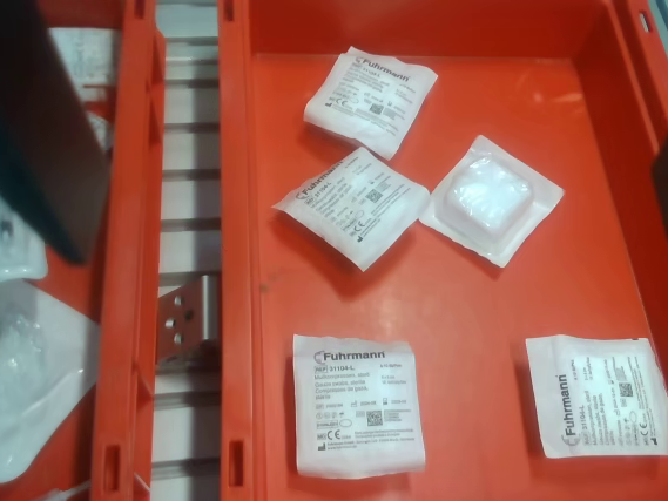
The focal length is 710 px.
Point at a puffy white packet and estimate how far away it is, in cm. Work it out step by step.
Pixel: (600, 393)
Opposite edges: (535, 397), (666, 394)
Apparent size = √((666 - 535)² + (397 - 394)²) = 131 px
True size ≈ 8.0 cm
Distance = focal length · true size / apparent size = 710 · 8.0 / 131 = 43.4 cm
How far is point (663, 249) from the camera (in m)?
0.465
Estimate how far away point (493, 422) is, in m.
0.437
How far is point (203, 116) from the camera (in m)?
0.516
